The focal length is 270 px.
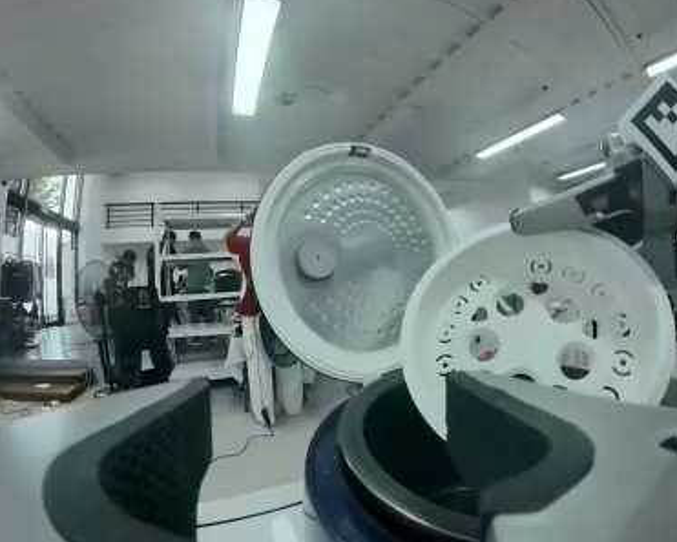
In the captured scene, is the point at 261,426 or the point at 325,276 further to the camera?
the point at 261,426

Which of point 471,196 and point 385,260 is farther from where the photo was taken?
point 471,196

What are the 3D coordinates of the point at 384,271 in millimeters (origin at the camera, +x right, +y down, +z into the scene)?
(53, 0, 317)

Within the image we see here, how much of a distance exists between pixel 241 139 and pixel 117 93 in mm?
1553

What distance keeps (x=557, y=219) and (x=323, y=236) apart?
0.22m

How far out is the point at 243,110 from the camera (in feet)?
6.54

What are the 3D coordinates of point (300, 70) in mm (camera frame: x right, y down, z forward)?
(-331, -1746, 2023)

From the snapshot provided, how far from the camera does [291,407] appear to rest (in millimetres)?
2186

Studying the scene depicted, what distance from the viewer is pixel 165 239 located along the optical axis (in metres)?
2.95

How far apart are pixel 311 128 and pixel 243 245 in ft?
6.29

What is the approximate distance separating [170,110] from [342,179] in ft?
9.43

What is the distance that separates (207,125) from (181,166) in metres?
0.81

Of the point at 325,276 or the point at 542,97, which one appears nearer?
the point at 325,276

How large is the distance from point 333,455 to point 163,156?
12.411 feet

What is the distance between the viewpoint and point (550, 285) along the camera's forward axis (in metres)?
0.23

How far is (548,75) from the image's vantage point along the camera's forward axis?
6.796 feet

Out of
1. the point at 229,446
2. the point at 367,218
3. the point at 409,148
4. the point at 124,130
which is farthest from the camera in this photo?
the point at 409,148

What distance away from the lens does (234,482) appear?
1.36 metres

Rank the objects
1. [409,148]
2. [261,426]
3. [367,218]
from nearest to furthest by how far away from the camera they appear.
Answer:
[367,218] < [261,426] < [409,148]

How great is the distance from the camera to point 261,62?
4.822 ft

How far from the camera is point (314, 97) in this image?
245.3 centimetres

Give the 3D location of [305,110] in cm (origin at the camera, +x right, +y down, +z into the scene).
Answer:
(-35.5, -174.4, 268.1)

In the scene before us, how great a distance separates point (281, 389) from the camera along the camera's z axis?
7.162 feet
